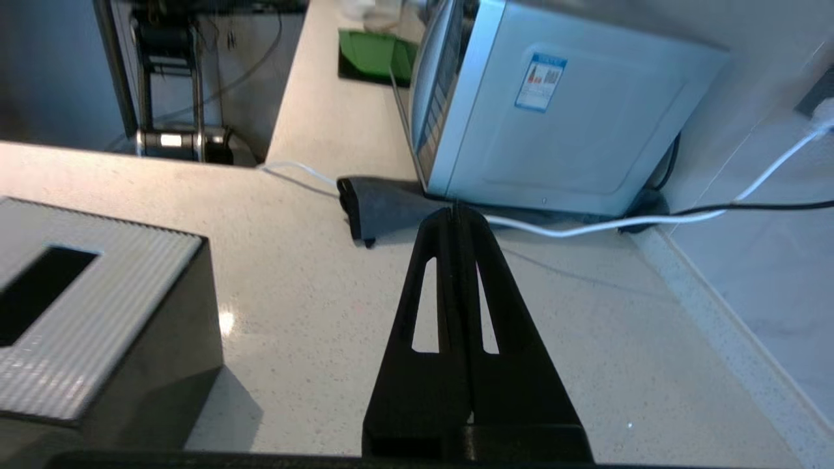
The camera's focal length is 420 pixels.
Question: wondering how long the white paper tag at <545, 69> is
Use centimeters. Round it.
Answer: 6

Question: Need depth of the white paper tag at <545, 69> from the camera. Use centimeters. Round it.
Answer: 49

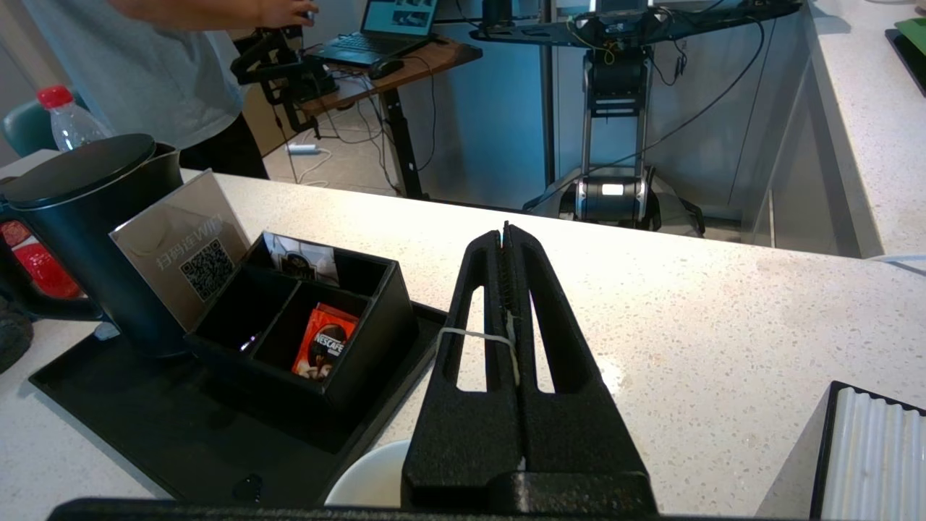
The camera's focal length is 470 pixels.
Question: Need depth of the black kettle at <95, 185> from the camera. Use centimeters. Round it.
Answer: 37

